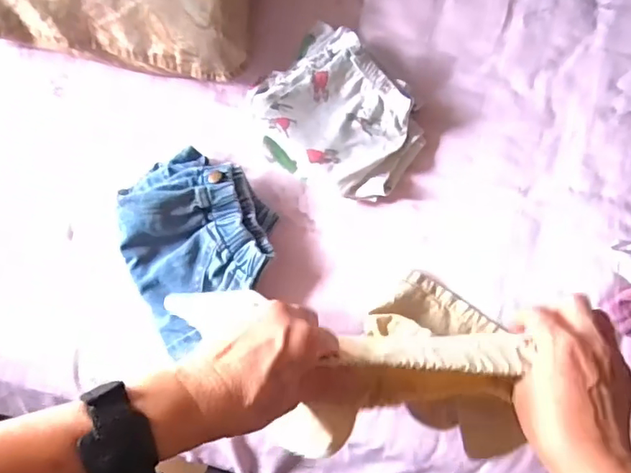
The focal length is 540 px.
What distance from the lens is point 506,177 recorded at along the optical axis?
62.5 cm

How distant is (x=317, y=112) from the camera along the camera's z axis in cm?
61.8

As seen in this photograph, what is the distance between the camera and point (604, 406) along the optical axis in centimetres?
34.7

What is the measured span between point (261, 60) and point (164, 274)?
287 millimetres

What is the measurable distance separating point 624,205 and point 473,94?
21.6 centimetres

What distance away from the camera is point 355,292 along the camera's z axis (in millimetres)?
635

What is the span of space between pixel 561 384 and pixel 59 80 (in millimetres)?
652

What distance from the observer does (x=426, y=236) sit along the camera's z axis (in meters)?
0.632

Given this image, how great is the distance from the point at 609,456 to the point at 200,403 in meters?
0.251

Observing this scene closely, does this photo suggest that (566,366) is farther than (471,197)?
No

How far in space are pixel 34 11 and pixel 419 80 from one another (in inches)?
17.89

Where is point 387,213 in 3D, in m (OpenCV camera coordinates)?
(0.085, -0.028, 0.639)

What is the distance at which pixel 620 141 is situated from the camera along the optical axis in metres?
0.625

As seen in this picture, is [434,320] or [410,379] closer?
[410,379]

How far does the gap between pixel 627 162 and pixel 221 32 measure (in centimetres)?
48.4

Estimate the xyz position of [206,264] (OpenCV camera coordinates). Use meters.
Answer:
(-0.124, 0.032, 0.616)

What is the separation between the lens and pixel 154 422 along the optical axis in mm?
295

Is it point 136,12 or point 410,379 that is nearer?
point 410,379

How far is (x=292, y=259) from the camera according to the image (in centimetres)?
65.7

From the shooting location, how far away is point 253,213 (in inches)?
24.35

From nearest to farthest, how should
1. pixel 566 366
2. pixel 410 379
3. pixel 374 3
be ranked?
pixel 566 366, pixel 410 379, pixel 374 3

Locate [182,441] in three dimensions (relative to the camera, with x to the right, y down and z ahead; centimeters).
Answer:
(-7.5, 11.6, 30.5)

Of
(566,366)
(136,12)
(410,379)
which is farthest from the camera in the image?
(136,12)
